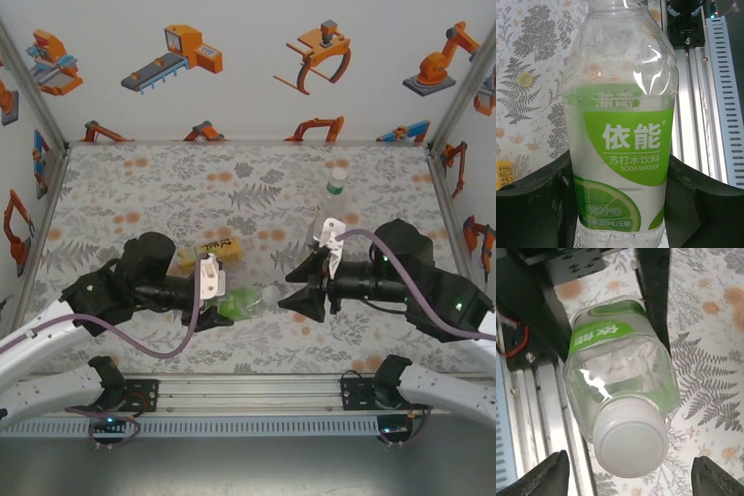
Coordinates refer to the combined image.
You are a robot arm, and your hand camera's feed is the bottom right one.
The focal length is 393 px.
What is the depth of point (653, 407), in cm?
17.2
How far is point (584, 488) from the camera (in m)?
0.471
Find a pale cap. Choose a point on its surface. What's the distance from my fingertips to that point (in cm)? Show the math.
Where the fingertips would meet: at (629, 463), depth ≈ 14.9 cm
Pale cap: at (630, 447), depth ≈ 16.4 cm
Ahead = object depth - fingertip depth = 16.4 - 14.9 = 1.5 cm
Right of the fingertips ≈ 0.0 cm
Down from the fingertips ≈ -0.5 cm
Total distance = √(ahead² + right² + down²) = √(1.5² + 0.0² + (-0.5)²) = 1.6 cm
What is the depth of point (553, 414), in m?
0.513
